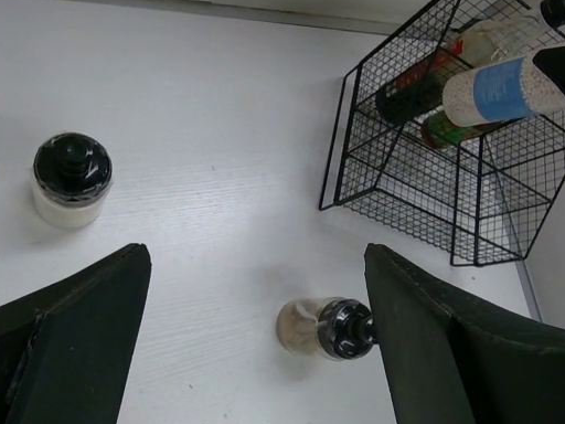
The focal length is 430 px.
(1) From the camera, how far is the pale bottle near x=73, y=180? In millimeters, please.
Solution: Approximately 331 mm.
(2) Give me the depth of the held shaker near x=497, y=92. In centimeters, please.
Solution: Approximately 41.3 cm.
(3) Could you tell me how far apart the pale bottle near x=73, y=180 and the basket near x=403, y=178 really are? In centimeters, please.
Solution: Approximately 47.1 cm.
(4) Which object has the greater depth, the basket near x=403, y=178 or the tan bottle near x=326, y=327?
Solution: The basket.
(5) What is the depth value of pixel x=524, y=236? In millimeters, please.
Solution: Approximately 769 mm.
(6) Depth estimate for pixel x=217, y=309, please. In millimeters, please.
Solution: Approximately 476 mm.
